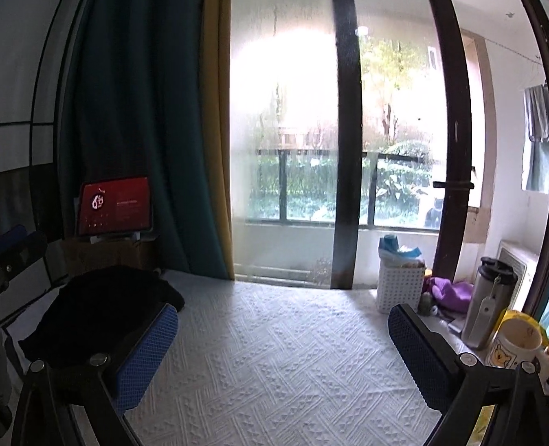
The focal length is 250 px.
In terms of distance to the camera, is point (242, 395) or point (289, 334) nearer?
point (242, 395)

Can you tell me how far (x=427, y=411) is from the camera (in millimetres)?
249

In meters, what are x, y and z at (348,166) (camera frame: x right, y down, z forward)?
(0.192, -0.148, 0.628)

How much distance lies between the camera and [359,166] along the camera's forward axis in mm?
622

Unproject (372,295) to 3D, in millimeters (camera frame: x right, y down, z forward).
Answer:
(254, 187, 601)

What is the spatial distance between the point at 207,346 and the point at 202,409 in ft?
0.501

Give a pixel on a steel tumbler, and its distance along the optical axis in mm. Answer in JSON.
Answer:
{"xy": [486, 305], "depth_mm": 309}

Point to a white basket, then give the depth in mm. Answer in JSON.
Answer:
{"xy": [400, 288], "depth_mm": 473}

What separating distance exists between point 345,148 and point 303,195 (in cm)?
17.6

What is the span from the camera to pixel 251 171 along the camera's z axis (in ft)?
2.296

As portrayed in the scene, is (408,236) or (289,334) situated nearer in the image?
(289,334)

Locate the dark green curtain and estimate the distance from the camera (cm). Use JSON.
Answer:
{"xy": [143, 117], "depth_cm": 55.0}

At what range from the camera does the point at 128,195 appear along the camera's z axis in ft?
2.057

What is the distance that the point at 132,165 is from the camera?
0.644m

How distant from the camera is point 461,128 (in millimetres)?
507

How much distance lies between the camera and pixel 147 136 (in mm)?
568

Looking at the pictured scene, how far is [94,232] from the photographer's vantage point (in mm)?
570

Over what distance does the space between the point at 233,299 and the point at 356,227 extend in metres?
0.376

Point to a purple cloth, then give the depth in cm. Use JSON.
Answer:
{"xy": [451, 293], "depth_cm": 45.1}

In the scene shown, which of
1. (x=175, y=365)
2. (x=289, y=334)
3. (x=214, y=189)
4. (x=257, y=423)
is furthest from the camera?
(x=214, y=189)

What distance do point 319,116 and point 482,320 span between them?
1.986ft

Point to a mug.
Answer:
[514, 346]

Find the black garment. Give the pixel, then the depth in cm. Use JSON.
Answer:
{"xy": [99, 313], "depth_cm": 40.7}
